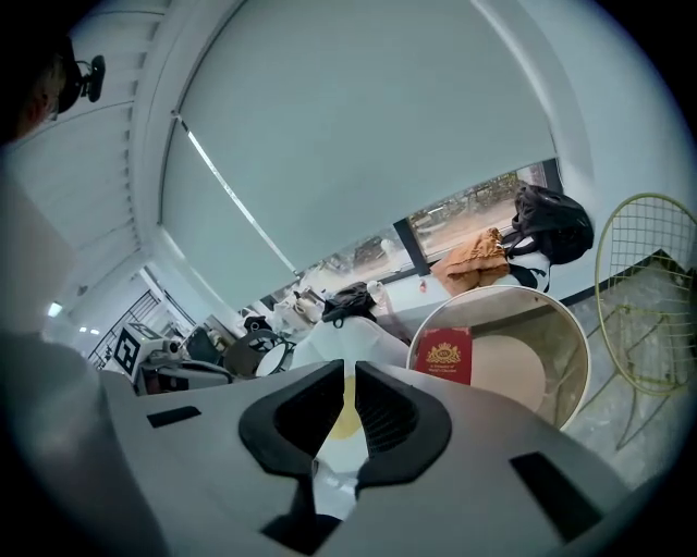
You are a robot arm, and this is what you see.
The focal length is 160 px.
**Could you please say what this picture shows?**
This is a wide fisheye view past a black two-fingered gripper into a bright room with large window blinds, chairs, bags and assorted items.

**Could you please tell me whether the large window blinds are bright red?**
No, they are pale grey-green.

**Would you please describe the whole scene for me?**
A black gripper points into a bright room with white walls and large pale blinds drawn most of the way down over the windows. Bags, an orange-brown cloth item and other things are gathered along the window ledge, and a yellow wire-frame chair stands on the right. Near the gripper there is a dark red booklet with a gold crest beside a pale round object, and more equipment is cluttered on the left.

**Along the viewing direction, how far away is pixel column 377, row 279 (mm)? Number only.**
1217

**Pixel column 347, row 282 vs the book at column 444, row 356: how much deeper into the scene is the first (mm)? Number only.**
1037

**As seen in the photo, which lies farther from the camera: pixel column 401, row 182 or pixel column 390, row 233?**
pixel column 390, row 233

